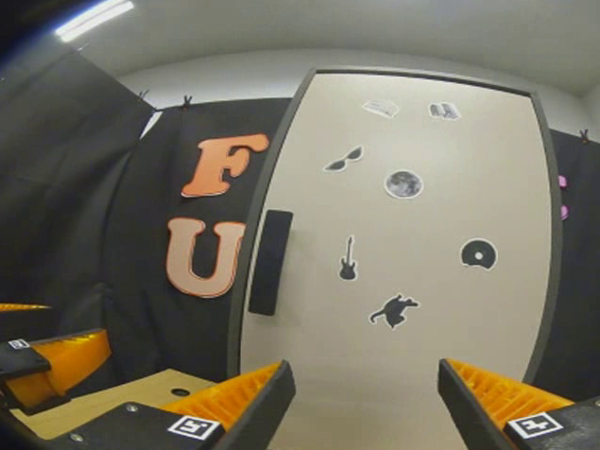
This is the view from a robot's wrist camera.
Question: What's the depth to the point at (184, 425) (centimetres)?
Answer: 6.7

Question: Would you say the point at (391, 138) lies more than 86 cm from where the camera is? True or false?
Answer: false

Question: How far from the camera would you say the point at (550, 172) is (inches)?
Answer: 11.4

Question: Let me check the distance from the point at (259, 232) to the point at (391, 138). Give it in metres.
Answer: 0.218

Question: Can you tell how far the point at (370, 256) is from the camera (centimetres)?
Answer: 32.7

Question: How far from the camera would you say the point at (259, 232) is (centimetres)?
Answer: 36.5

